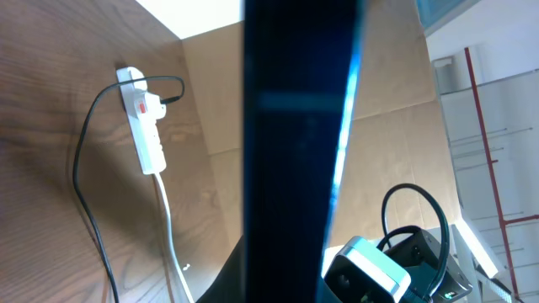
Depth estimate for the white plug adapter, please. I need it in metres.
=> Roughly 0.509 metres.
